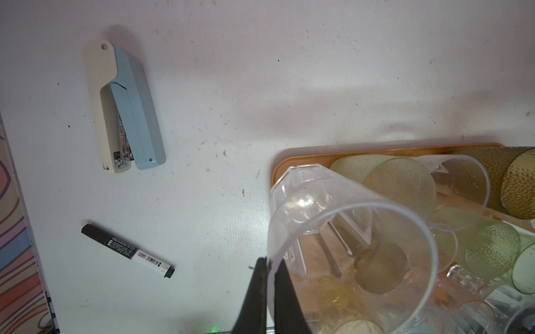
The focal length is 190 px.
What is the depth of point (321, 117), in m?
0.28
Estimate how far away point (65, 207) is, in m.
0.28
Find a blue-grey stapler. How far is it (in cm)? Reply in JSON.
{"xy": [119, 93], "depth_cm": 23.0}
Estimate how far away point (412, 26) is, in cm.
26.9
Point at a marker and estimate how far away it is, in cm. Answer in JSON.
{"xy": [129, 251], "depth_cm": 28.4}
